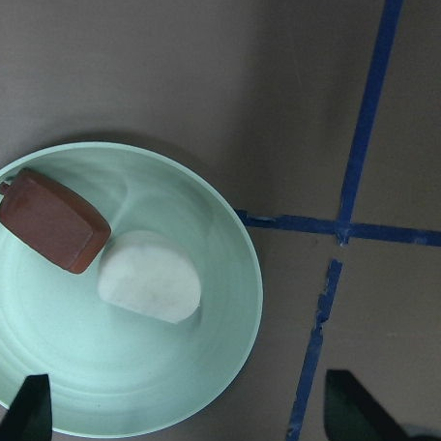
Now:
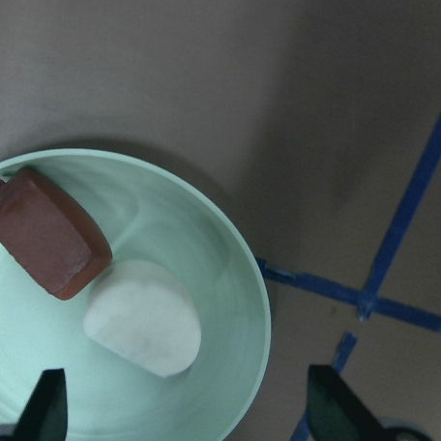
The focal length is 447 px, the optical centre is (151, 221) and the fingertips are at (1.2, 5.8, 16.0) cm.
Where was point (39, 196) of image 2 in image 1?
[39, 190]
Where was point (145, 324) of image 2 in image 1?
[149, 281]
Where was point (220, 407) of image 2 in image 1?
[231, 345]
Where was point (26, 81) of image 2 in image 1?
[11, 97]
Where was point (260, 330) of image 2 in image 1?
[251, 271]
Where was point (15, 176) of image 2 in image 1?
[17, 178]
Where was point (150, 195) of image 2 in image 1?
[134, 174]
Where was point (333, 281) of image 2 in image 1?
[309, 218]
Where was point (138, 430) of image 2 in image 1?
[168, 379]
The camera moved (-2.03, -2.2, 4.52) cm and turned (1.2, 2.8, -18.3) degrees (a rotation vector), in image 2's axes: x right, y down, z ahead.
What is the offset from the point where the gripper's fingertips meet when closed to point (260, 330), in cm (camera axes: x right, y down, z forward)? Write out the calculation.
Same point in image 1: (251, 271)
Lens distortion: small
Corrected for the turn = (251, 271) rotated by (-1.2, -2.8, 18.3) degrees = (207, 305)
Shift in x = 207 - 260 = -53 px
Pixels from centre = 207 - 151 = 56 px
Depth = (focal length * move right - pixels from centre * move ahead) / shift = (447 * (-2.03) - 56 * 4.52) / (-53) = (-907.41 - 253.12) / (-53) = -1160.53 / (-53) = 21.9 cm
Right of the camera = (x - centre x) * depth / focal length = (260 - 151) * 21.9 / 447 = 5.3 cm
Down from the camera = (y - centre y) * depth / focal length = (330 - 221) * 21.9 / 447 = 5.3 cm
Offset = (right, down, depth) - fingertips = (5.3, 5.3, 21.9) - (1.2, 5.8, 16.0) = (4.1, -0.5, 5.9) cm
If I closed now, would that point be between the fingertips? no
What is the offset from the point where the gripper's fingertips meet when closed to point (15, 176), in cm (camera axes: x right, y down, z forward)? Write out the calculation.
Same point in image 1: (17, 178)
Lens distortion: small
Corrected for the turn = (17, 178) rotated by (-1.2, -2.8, 18.3) degrees = (13, 143)
Shift in y = 143 - 176 = -33 px
Pixels from centre = 143 - 221 = -78 px
Depth = (focal length * move down - pixels from centre * move ahead) / shift = (447 * (-2.2) - (-78) * 4.52) / (-33) = (-983.4 - (-352.56)) / (-33) = -630.84 / (-33) = 19.1 cm
Right of the camera = (x - centre x) * depth / focal length = (15 - 151) * 19.1 / 447 = -5.8 cm
Down from the camera = (y - centre y) * depth / focal length = (176 - 221) * 19.1 / 447 = -1.9 cm
Offset = (right, down, depth) - fingertips = (-5.8, -1.9, 19.1) - (1.2, 5.8, 16.0) = (-7.0, -7.7, 3.1) cm
If I closed now, would that point be between the fingertips? no
